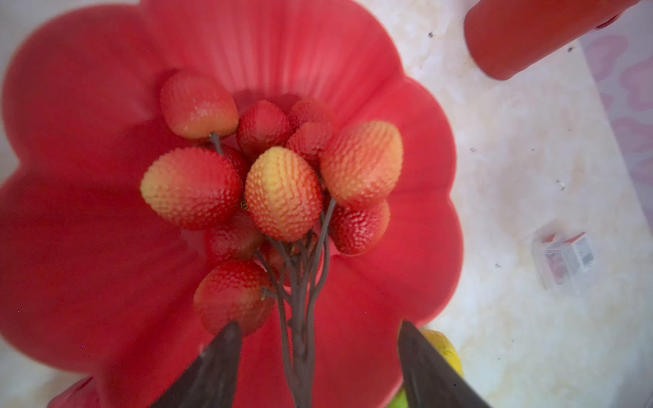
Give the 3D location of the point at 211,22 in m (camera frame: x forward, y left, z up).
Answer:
(0.137, 0.064, 0.101)

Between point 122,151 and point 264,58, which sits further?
point 264,58

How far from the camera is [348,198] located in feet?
0.313

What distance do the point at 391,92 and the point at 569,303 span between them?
0.318 meters

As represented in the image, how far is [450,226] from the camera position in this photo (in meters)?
0.162

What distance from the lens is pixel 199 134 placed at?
0.122 meters

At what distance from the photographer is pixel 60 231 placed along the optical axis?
104 mm

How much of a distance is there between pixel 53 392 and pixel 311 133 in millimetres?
196

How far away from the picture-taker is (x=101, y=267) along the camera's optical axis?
0.373 ft

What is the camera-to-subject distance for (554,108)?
302 mm

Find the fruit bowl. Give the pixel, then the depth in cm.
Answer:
(70, 247), 10.7 cm

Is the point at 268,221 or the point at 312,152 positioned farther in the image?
the point at 312,152

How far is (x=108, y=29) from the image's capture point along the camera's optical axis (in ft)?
0.367

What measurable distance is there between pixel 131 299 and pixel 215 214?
0.066m

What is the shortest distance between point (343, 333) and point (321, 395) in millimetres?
34

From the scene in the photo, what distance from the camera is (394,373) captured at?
13.5 cm

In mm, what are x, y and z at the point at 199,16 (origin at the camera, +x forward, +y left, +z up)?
(132, 69, 101)

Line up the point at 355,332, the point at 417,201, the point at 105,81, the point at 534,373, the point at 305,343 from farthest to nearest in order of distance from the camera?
the point at 534,373 > the point at 417,201 > the point at 355,332 > the point at 105,81 > the point at 305,343
